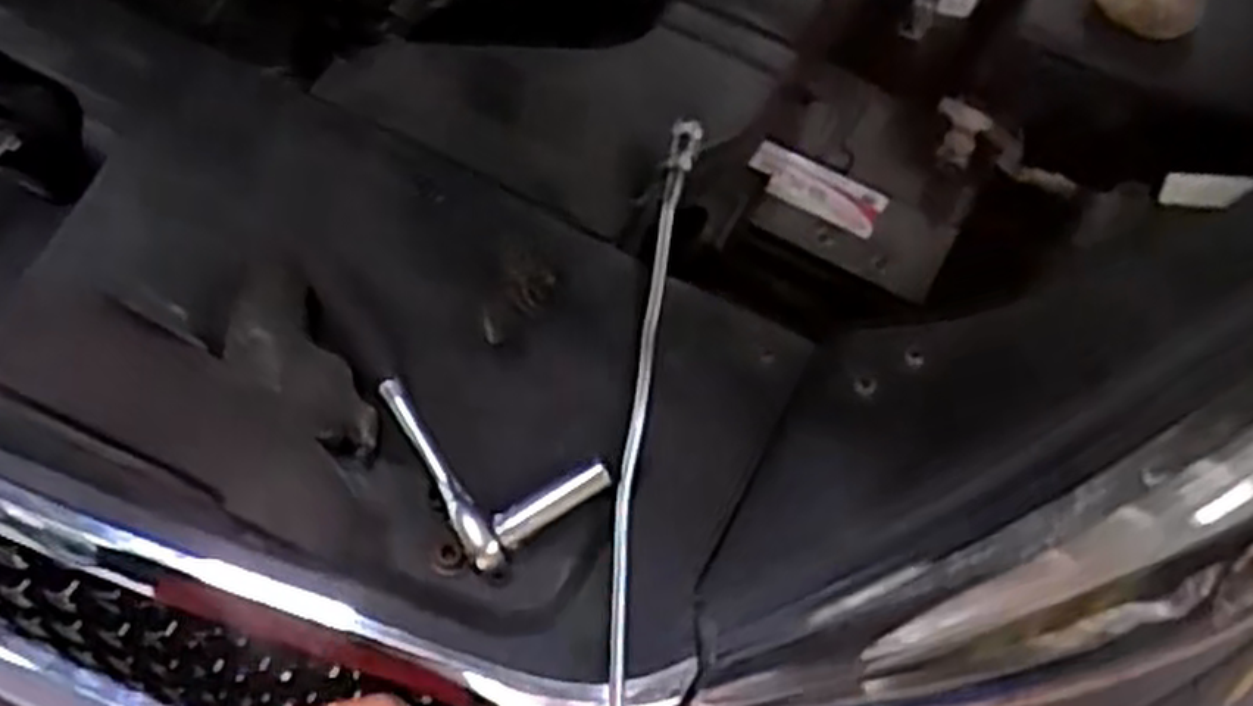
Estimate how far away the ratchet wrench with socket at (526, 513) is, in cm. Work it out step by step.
Endpoints: (387, 378), (516, 549)
True span: about 11.2 cm
Span in the image = sqrt((516 - 387)^2 + (549 - 378)^2) = 214 px
Focal length: about 1130 px
Depth = focal length * true span / span in the image = 1130 * 11.2 / 214 = 59.1 cm
